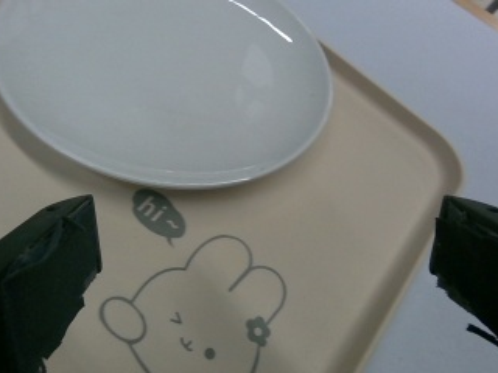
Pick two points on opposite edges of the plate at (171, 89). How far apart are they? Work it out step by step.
Physical size ≈ 18.5 cm
Opposite edges: (0, 94), (330, 94)
Size in pixels = 330 − 0 = 330 px
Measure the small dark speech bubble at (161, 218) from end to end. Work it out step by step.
Physical size ≈ 3.2 cm
Opposite edges: (135, 192), (179, 236)
Size in pixels = √((179 − 135)² + (236 − 192)²) = 62 px
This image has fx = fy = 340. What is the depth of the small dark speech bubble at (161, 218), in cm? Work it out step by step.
Depth = focal length × physical size / size in pixels = 340 × 3.2 / 62 = 17.5 cm
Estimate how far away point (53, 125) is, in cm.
17.9
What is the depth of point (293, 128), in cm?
20.7
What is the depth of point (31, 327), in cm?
5.8
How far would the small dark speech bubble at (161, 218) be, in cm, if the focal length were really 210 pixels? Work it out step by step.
Depth = focal length × physical size / size in pixels = 210 × 3.2 / 62 = 10.8 cm
